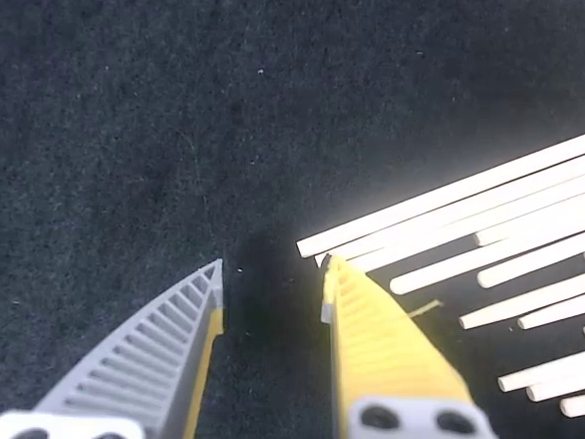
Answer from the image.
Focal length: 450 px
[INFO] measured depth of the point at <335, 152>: 144 mm
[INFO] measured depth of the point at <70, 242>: 136 mm
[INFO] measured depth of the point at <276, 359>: 145 mm
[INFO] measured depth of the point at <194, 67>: 137 mm
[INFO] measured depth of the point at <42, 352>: 137 mm
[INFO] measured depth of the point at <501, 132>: 149 mm
